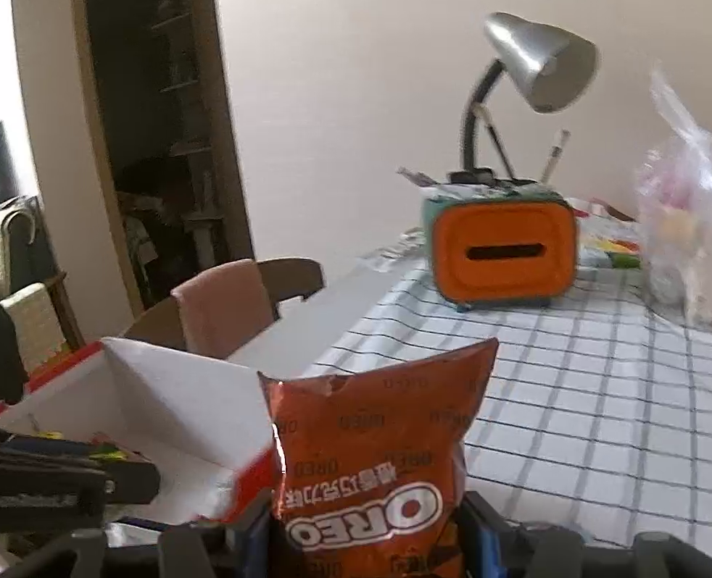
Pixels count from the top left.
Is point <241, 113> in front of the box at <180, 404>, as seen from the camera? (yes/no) no
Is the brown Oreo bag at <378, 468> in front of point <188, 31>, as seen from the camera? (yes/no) yes
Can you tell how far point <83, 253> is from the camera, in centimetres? Point <83, 253> appears at a camera distance of 197.6 centimetres.
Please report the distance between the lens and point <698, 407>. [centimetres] The distance from the camera to point <698, 407> is 43.4 centimetres.
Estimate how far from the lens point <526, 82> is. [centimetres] In camera coordinates, point <526, 82> has a depth of 69.3 centimetres.
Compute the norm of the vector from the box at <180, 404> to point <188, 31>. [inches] The distance separating the box at <180, 404> and point <188, 31> is roughly 114.6 inches.
